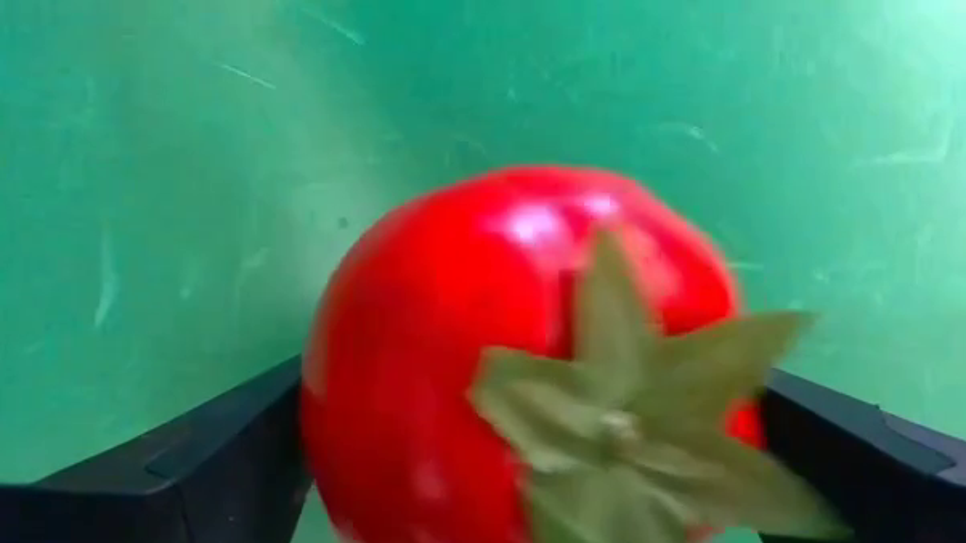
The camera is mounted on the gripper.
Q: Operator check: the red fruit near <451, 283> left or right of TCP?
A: Left
